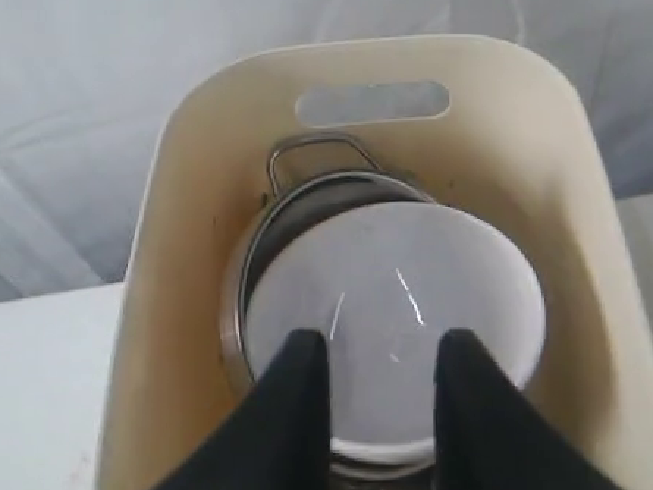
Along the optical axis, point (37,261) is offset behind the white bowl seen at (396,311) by 27.9 centimeters.
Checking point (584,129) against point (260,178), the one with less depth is point (584,129).
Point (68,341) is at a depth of 43.0 centimeters.
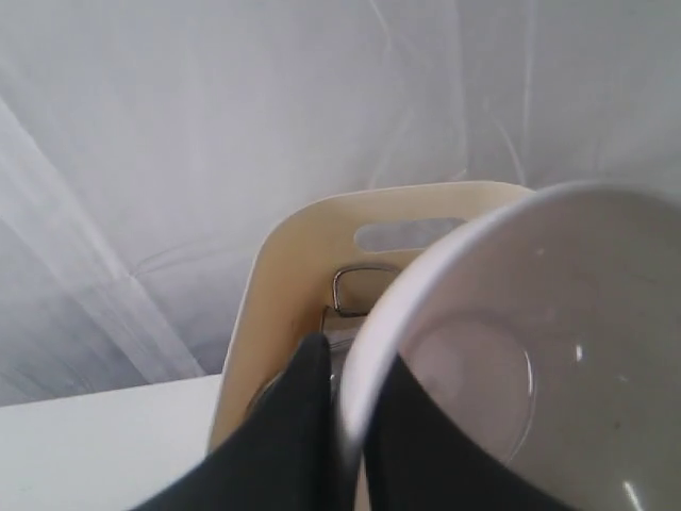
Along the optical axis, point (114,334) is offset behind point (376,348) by 40.4 centimeters.
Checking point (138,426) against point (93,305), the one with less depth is point (138,426).
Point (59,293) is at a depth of 45.0 centimeters.
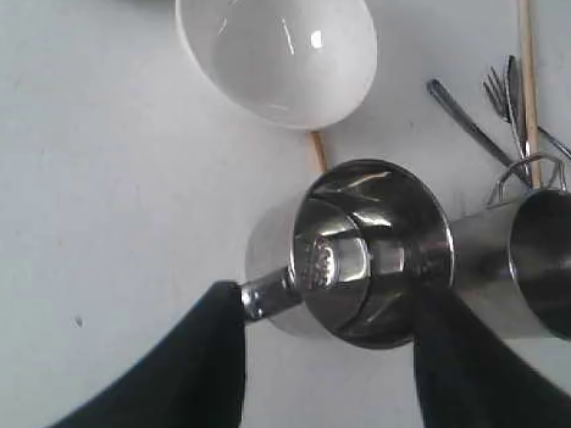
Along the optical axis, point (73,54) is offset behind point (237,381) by 19.9 centimeters.
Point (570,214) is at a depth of 33.6 centimeters.
